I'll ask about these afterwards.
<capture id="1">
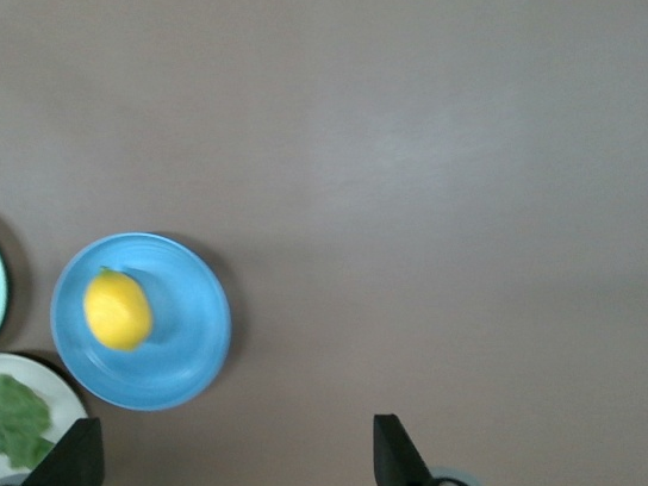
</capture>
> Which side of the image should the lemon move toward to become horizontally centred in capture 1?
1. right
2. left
1.
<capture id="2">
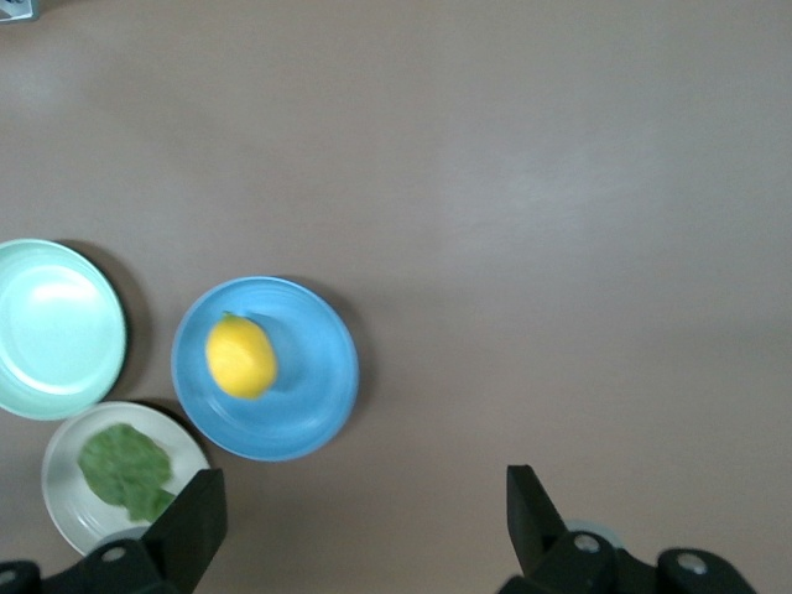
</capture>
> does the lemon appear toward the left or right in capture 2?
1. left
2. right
1.
